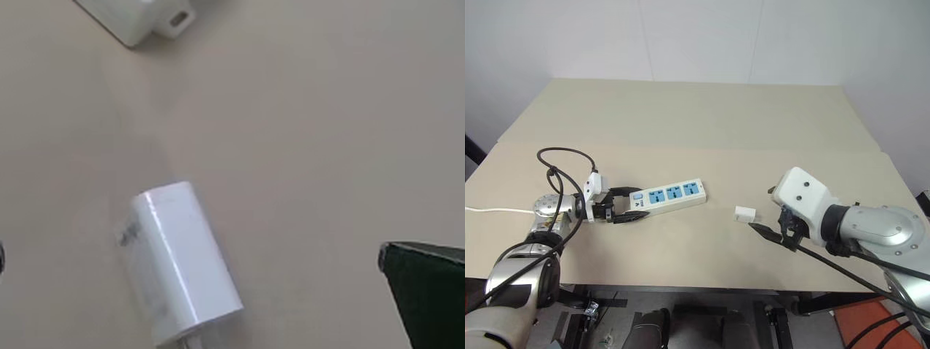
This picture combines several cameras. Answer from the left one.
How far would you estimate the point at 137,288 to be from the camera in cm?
21.3

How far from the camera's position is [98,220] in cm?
22.8

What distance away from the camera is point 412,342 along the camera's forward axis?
0.10 meters

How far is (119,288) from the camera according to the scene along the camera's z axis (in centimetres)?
21.9

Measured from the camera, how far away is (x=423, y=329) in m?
0.09

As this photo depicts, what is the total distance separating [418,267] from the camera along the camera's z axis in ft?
0.32

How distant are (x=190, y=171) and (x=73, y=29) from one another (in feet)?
0.26

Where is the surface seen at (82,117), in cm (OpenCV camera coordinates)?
(-6.0, -2.3, 24.5)

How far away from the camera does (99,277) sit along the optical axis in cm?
21.8

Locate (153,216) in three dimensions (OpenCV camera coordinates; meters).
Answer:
(-0.026, 0.014, 0.201)

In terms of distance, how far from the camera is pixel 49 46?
0.25 m

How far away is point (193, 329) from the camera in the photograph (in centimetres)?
20.0

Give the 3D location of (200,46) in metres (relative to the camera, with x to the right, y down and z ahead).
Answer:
(-0.015, -0.058, 0.287)
